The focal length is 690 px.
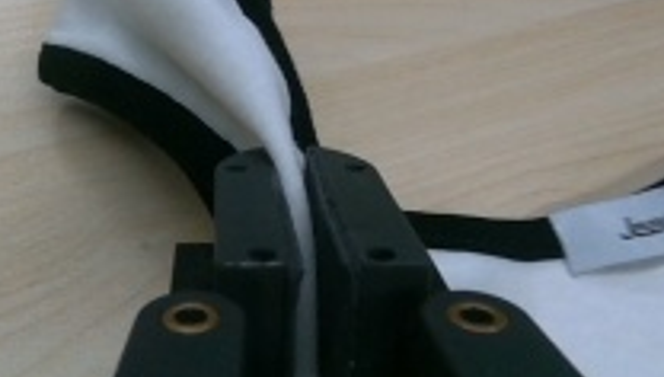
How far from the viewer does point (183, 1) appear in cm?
12.6

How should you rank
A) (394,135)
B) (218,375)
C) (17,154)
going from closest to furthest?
(218,375) → (17,154) → (394,135)

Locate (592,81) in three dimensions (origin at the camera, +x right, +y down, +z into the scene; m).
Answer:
(0.073, -0.031, 0.208)

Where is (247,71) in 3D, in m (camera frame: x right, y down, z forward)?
(-0.015, -0.020, 0.117)

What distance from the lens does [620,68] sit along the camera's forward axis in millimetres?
213

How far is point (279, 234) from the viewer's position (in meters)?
0.085

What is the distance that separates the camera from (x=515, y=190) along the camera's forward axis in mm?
180

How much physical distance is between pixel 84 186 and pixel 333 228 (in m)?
0.084

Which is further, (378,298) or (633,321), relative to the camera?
(633,321)

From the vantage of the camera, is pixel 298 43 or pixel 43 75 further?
pixel 298 43

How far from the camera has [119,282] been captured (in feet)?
0.464

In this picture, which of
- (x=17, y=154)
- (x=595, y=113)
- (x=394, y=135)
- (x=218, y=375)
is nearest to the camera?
(x=218, y=375)

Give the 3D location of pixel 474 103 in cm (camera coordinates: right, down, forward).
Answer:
(3.7, -2.3, 19.3)

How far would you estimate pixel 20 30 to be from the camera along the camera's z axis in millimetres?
171

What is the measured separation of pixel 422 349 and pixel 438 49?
140 millimetres

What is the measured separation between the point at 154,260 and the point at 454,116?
0.089 meters

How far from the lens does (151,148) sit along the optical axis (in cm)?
16.1

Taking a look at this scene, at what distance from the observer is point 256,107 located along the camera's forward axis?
0.372ft

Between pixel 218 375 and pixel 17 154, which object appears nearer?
pixel 218 375

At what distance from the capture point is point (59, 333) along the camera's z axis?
0.133m

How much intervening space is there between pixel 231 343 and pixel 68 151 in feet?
0.342

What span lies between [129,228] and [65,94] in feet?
0.124

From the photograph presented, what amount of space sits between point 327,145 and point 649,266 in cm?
7.8
